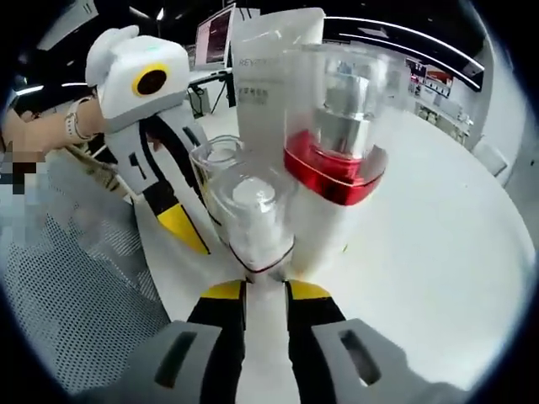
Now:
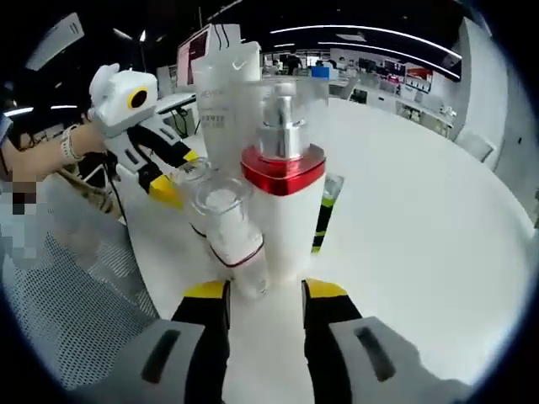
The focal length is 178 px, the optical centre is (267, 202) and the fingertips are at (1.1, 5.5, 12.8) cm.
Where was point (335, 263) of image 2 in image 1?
[352, 270]
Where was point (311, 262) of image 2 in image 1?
[332, 265]
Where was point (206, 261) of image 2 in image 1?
[222, 255]
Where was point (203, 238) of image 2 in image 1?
[219, 227]
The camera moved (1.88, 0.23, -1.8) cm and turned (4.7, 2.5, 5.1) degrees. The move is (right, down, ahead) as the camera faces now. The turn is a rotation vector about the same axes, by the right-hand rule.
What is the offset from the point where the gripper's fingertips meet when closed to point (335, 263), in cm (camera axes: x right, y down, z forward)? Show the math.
Match in image 1: (352, 270)
Lens distortion: too large to triangulate
Estimated depth ~ 16.8 cm
Right of the camera ~ 7.1 cm
Down from the camera ~ 6.4 cm
From the fingertips = (right, down, depth) - fingertips = (7.1, 6.4, 16.8) - (1.1, 5.5, 12.8) = (6.0, 0.9, 4.0) cm
Would the fingertips close on that exact spot? no
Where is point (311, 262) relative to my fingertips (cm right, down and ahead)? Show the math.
Match in image 1: (332, 265)
Lens distortion: too large to triangulate
Estimated depth ~ 17.4 cm
Right of the camera ~ 4.5 cm
Down from the camera ~ 6.2 cm
From the fingertips = (right, down, depth) - fingertips = (4.5, 6.2, 17.4) - (1.1, 5.5, 12.8) = (3.4, 0.7, 4.6) cm
Would the fingertips close on that exact spot? no
